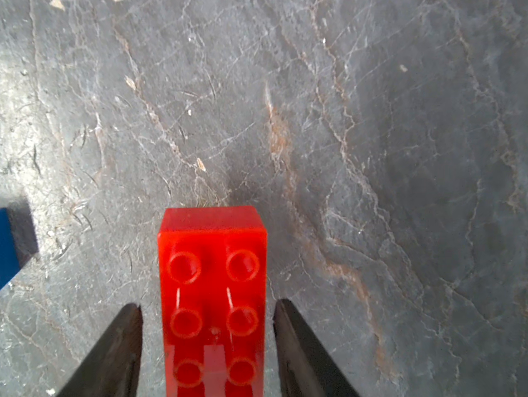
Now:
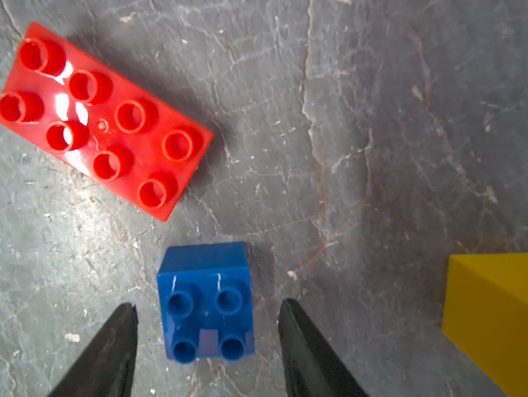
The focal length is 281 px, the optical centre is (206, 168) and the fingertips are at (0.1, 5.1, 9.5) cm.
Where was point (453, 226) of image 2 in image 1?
[175, 190]
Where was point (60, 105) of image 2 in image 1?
out of view
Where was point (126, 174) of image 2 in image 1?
out of view
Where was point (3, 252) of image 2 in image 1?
out of view
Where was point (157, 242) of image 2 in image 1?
out of view
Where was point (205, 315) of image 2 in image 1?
out of view
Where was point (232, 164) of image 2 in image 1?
out of view
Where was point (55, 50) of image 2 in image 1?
out of view
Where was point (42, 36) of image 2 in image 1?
out of view
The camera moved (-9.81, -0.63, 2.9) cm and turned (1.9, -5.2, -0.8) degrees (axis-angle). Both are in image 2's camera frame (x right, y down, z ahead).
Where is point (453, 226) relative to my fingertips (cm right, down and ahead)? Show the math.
Same point in image 1: (175, 190)
Lens distortion: small
Without the rotation = (175, 190) rotated by (-1.9, 5.2, 0.8) degrees = (200, 199)
Disparity in x = 200 - 453 = -253 px
Pixels from centre = 200 - 206 = -6 px
Depth = (focal length * move right - pixels from centre * move ahead) / disparity = (281 * (-9.81) - (-6) * 2.9) / (-253) = (-2756.61 - (-17.4)) / (-253) = -2739.21 / (-253) = 10.8 cm
Right of the camera ≈ 9.6 cm
Down from the camera ≈ 2.1 cm
Offset = (right, down, depth) - fingertips = (9.6, 2.1, 10.8) - (0.1, 5.1, 9.5) = (9.5, -3.0, 1.3) cm
Would closing now pinch that exact spot? no
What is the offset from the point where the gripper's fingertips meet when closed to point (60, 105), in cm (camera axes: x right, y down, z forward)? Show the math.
Same point in image 1: out of view, so can't triangulate
Depth ≈ 8.8 cm
Right of the camera ≈ -4.6 cm
Down from the camera ≈ -1.8 cm
Offset = (right, down, depth) - fingertips = (-4.6, -1.8, 8.8) - (0.1, 5.1, 9.5) = (-4.7, -6.9, -0.7) cm
Would closing now pinch that exact spot? no
